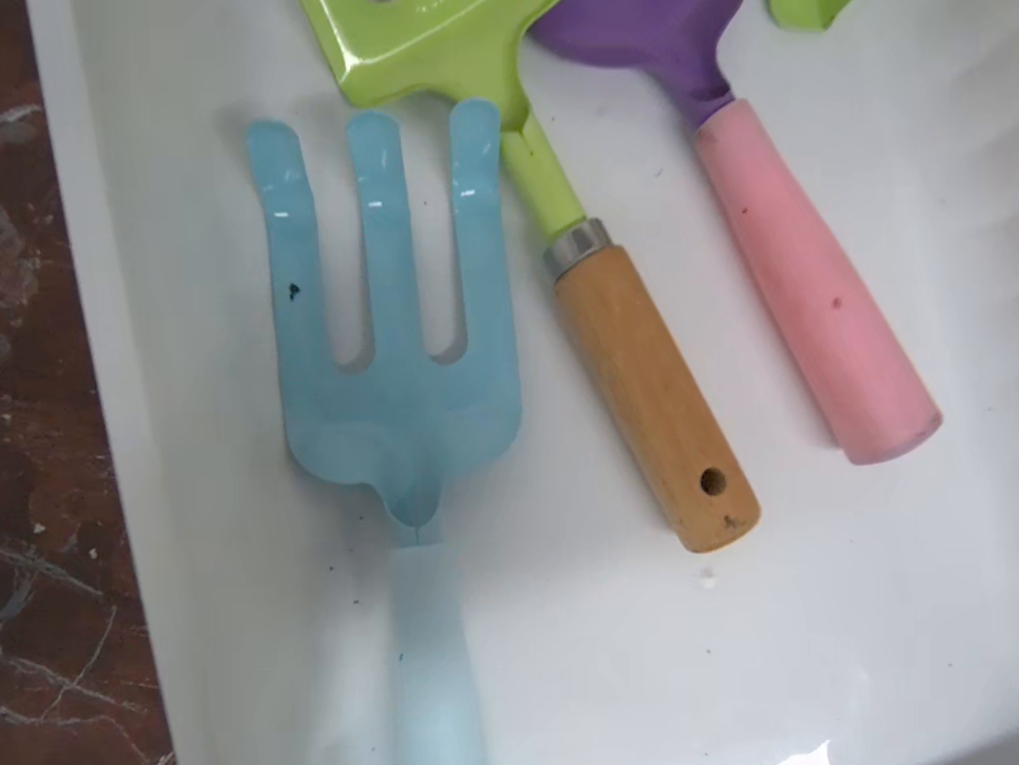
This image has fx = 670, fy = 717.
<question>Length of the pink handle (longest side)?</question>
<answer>Approx. 10.1 cm</answer>
